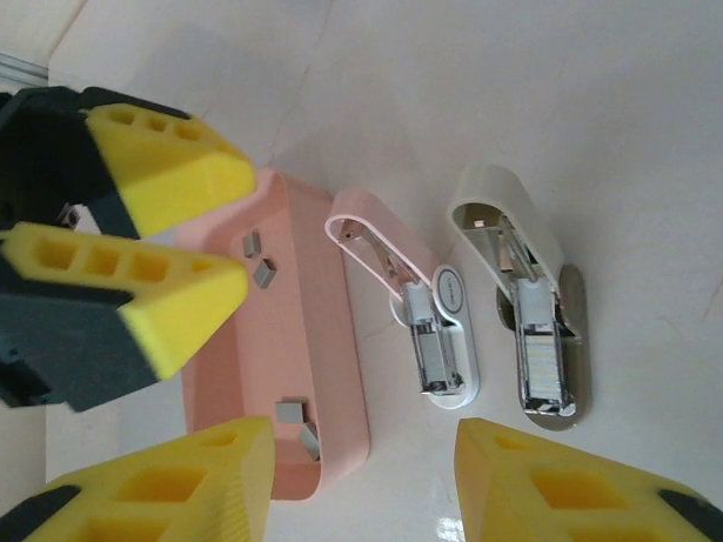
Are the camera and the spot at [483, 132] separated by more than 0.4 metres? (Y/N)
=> N
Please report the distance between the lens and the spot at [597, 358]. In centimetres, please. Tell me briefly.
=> The camera sees the spot at [597, 358] at a depth of 18.2 centimetres.
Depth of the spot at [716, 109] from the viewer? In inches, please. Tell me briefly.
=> The distance from the camera to the spot at [716, 109] is 6.3 inches.
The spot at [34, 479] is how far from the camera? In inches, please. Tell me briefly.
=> Measured from the camera, the spot at [34, 479] is 27.2 inches away.
